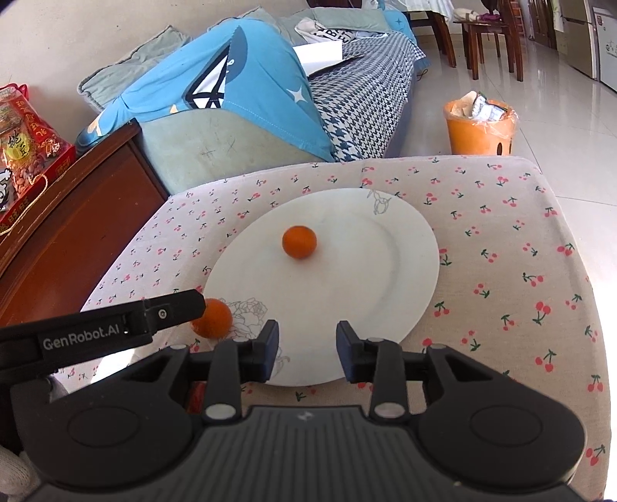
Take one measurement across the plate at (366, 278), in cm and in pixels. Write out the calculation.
True size: about 16.8 cm
Opposite edges: (251, 332), (423, 217)
Size in pixels = sqrt((423 - 251)^2 + (332 - 217)^2) = 207 px
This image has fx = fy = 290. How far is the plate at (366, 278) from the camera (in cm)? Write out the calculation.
Distance = focal length * true size / size in pixels = 290 * 16.8 / 207 = 23.5 cm
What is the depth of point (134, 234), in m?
0.444
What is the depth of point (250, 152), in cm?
38.5
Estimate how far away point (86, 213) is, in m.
0.359
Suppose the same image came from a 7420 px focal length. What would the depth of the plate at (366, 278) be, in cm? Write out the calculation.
Distance = focal length * true size / size in pixels = 7420 * 16.8 / 207 = 602.2 cm
